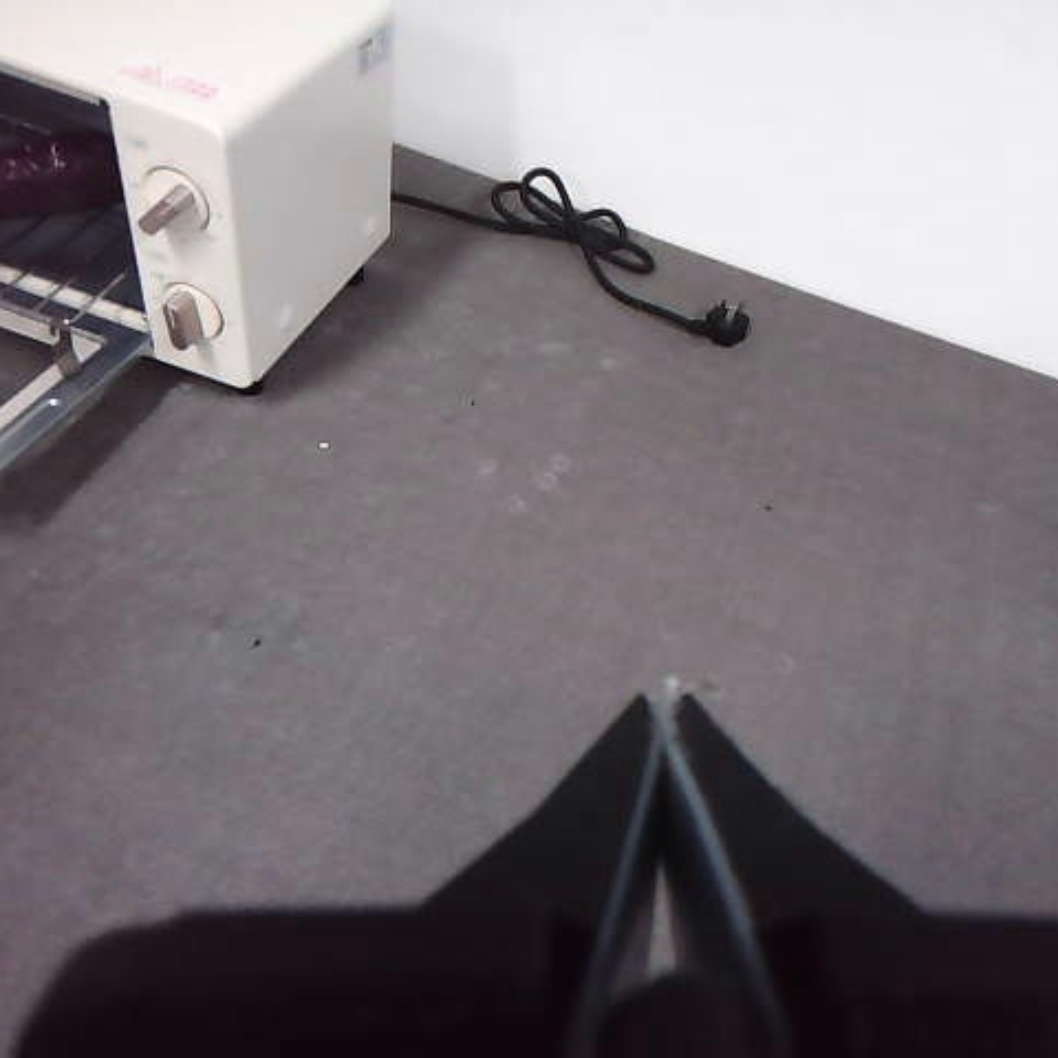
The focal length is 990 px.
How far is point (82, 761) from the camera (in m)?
0.483
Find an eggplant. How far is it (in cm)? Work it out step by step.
Pixel: (49, 175)
Edge pixels: (25, 142), (34, 214)
Span in the image = √((34 - 25)² + (214 - 142)²) = 73 px
Real span ≈ 4.1 cm
Distance = focal length × real span / span in the image = 990 × 4.1 / 73 = 55.6 cm
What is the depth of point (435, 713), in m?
0.546
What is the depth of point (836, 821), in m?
0.562
